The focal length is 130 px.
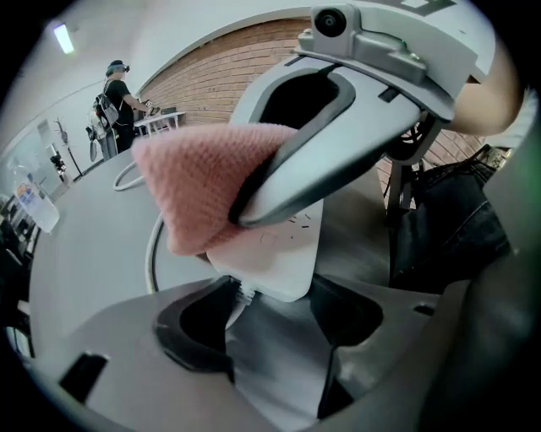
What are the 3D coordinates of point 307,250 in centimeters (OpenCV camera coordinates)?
(3.2, 3.0, 10.3)

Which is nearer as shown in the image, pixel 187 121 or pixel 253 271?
pixel 253 271

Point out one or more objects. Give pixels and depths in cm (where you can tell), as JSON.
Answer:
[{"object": "cloth", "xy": [194, 186]}, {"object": "power strip", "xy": [275, 257], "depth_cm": 9.5}]

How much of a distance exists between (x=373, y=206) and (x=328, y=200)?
0.10 metres

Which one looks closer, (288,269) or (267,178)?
(267,178)

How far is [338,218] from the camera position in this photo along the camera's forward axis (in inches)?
6.74

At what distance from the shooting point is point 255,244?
3.99 inches

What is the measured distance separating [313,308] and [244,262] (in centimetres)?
5.5

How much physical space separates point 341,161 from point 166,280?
0.536 feet

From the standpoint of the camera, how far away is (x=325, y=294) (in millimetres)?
49

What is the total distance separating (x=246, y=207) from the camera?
0.226 ft

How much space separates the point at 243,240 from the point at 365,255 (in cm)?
14.8

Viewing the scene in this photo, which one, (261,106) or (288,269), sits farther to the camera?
(288,269)

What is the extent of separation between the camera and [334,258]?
129 millimetres

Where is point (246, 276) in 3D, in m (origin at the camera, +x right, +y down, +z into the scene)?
(-0.016, 0.044, 0.084)

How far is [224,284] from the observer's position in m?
0.06

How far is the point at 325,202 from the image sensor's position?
19.4 centimetres

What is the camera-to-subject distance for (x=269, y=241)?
4.10 inches
